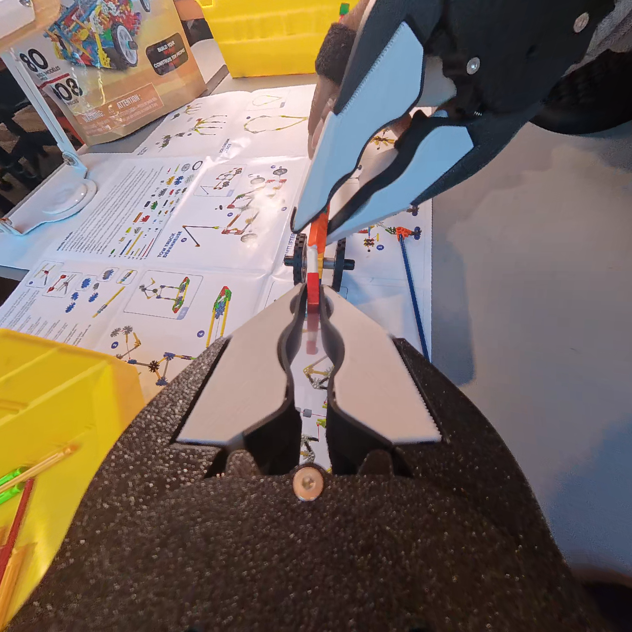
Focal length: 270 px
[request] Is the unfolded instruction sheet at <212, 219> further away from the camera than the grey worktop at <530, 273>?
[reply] Yep
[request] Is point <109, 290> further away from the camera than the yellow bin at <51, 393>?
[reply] Yep
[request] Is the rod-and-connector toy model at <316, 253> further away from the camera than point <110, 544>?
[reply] Yep
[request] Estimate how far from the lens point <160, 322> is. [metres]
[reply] Point <160, 322> sits about 0.245 m away.
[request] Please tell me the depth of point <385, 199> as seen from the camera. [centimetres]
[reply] 15.4 cm, roughly.
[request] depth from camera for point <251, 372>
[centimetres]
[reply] Roughly 8.2 cm.
